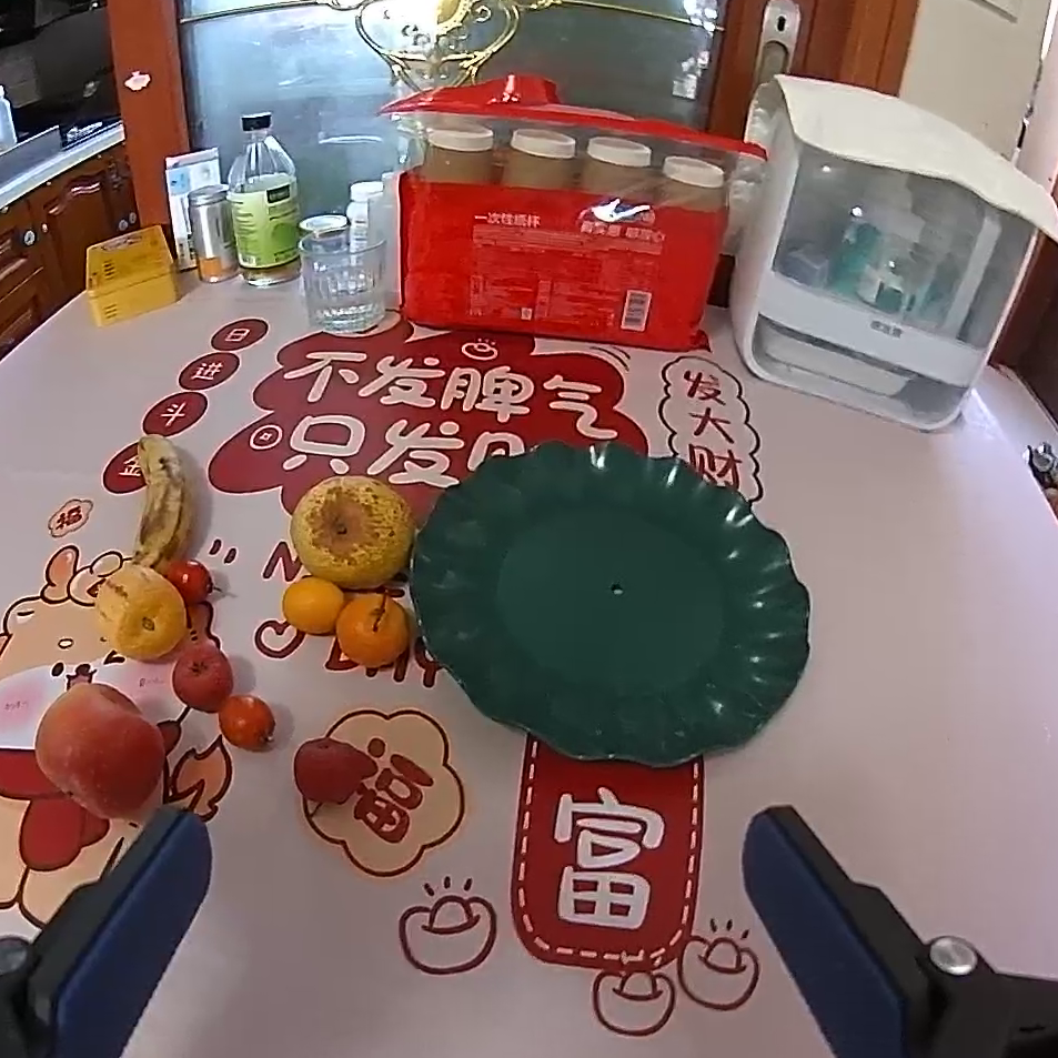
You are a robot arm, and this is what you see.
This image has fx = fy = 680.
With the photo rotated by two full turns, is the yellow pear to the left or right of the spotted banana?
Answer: right
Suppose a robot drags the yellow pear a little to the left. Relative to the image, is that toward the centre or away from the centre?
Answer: away from the centre
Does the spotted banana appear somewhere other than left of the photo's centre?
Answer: no
